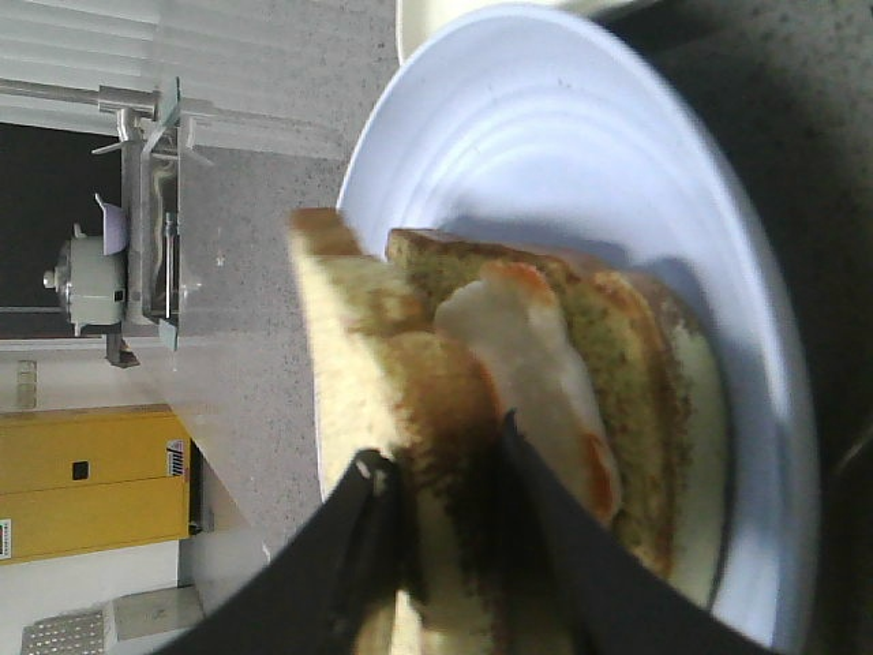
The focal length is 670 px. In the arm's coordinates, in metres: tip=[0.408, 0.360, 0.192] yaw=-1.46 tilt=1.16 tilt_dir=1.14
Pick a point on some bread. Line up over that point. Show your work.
Bread: at (644, 348)
Going straight down, the gripper lands at: (617, 481)
Offset right in the picture ≈ 0.006 m
Offset up in the picture ≈ 0.026 m
Picture right, in the arm's axes = (cos(yaw), sin(yaw)) = (cos(-1.46), sin(-1.46)) = (0.111, -0.994)
Picture up, in the arm's axes = (-sin(yaw), cos(yaw)) = (0.994, 0.111)
Move = offset right * picture right + offset up * picture up = 0.006 * (0.111, -0.994) + 0.026 * (0.994, 0.111) = (0.027, -0.003) m
Target = tip + move = (0.408, 0.360) + (0.027, -0.003) = (0.435, 0.357) m
Length of the move = sqrt(0.027^2 + (-0.003)^2) = 0.027 m
Lined up to begin with (within 0.02 m)? 0.027 >= 0.02, so no
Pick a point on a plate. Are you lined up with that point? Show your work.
Plate: at (525, 128)
Going straight down, the gripper lands at: (617, 481)
Offset right in the picture ≈ -0.045 m
Offset up in the picture ≈ 0.093 m
Picture right, in the arm's axes = (cos(yaw), sin(yaw)) = (cos(-1.46), sin(-1.46)) = (0.111, -0.994)
Picture up, in the arm's axes = (-sin(yaw), cos(yaw)) = (0.994, 0.111)
Move = offset right * picture right + offset up * picture up = -0.045 * (0.111, -0.994) + 0.093 * (0.994, 0.111) = (0.087, 0.055) m
Target = tip + move = (0.408, 0.360) + (0.087, 0.055) = (0.495, 0.415) m
Length of the move = sqrt(0.087^2 + 0.055^2) = 0.103 m
Lined up (within 0.02 m)? 0.103 >= 0.02, so no
